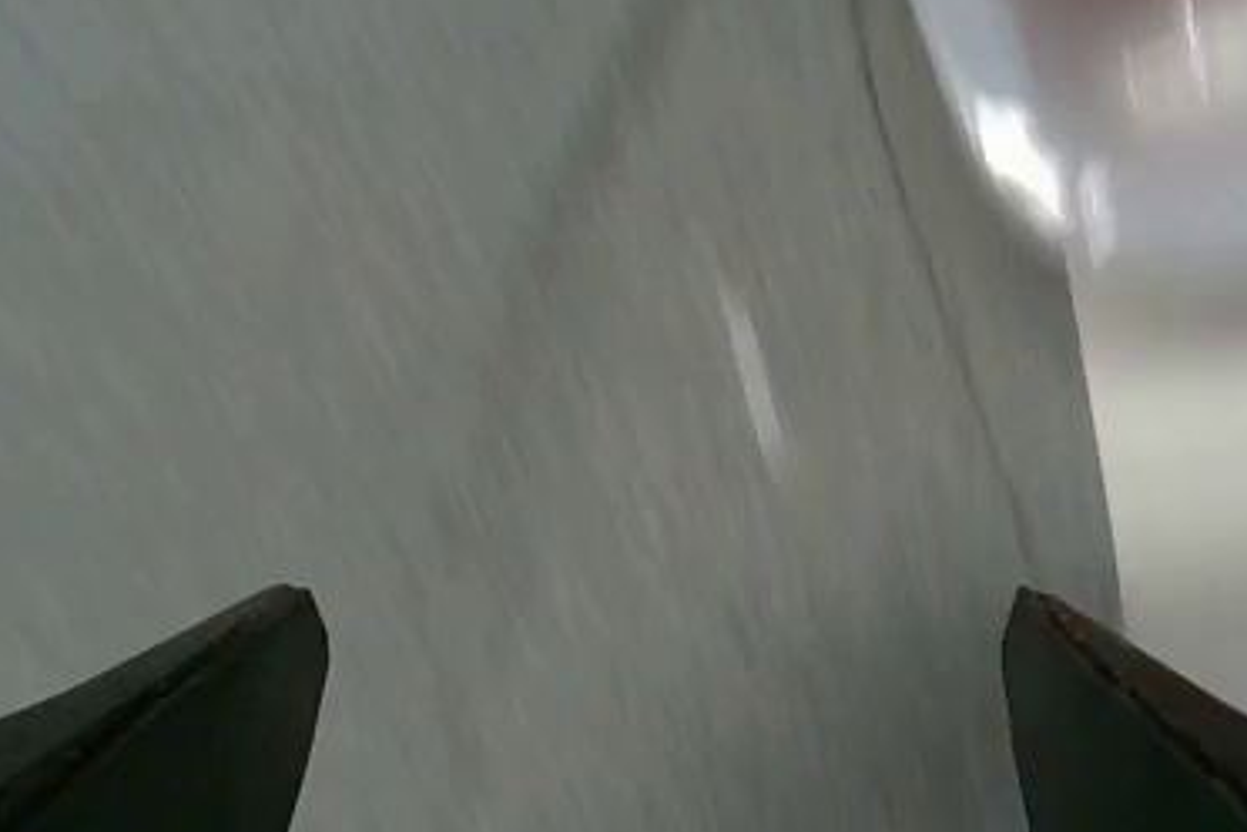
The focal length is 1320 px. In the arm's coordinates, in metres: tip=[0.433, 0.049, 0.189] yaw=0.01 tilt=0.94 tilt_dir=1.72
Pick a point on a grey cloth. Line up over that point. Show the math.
Grey cloth: at (303, 152)
Spot straight below the gripper: (826, 574)
Error right in the picture ≈ -0.134 m
Error up in the picture ≈ 0.106 m
Picture right, in the arm's axes = (cos(yaw), sin(yaw)) = (cos(0.01), sin(0.01)) = (1.000, 0.010)
Picture up, in the arm's axes = (-sin(yaw), cos(yaw)) = (-0.010, 1.000)
Move = error right × picture right + error up × picture up = -0.134 × (1.000, 0.010) + 0.106 × (-0.010, 1.000) = (-0.135, 0.105) m
Goal = tip + move = (0.433, 0.049) + (-0.135, 0.105) = (0.298, 0.154) m
Length of the move = √((-0.135)² + 0.105²) = 0.171 m
Lined up before moving (within 0.02 m)? 0.171 ≥ 0.02, so no
